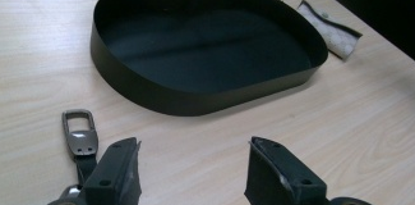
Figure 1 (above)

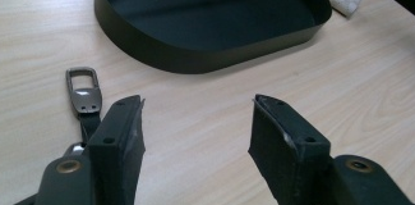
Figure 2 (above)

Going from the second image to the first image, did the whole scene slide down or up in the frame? Down
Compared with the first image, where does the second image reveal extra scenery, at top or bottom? Bottom
